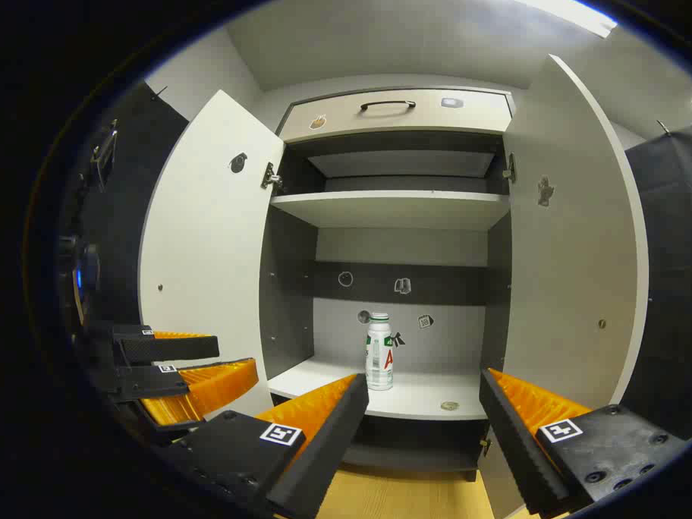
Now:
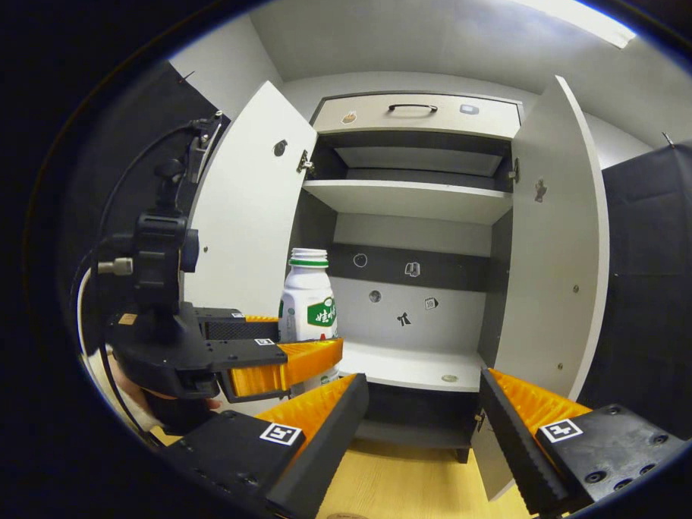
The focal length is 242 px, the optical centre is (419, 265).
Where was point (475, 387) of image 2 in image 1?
[478, 412]
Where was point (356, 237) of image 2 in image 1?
[339, 254]
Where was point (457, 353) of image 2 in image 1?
[458, 374]
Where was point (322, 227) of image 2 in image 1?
[298, 246]
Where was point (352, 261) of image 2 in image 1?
[337, 280]
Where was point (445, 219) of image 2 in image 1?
[435, 228]
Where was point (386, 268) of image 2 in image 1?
[374, 286]
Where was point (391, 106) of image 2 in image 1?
[364, 105]
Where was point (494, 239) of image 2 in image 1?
[490, 246]
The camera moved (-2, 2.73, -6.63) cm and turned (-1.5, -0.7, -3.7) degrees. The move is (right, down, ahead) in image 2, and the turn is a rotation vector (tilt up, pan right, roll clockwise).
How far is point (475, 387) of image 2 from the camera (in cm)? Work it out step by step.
In image 1: (478, 412)
Lens distortion: too large to triangulate
Estimated depth ≈ 44.2 cm
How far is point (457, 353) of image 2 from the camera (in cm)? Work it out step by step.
In image 1: (458, 374)
Lens distortion: too large to triangulate
Estimated depth ≈ 65.6 cm
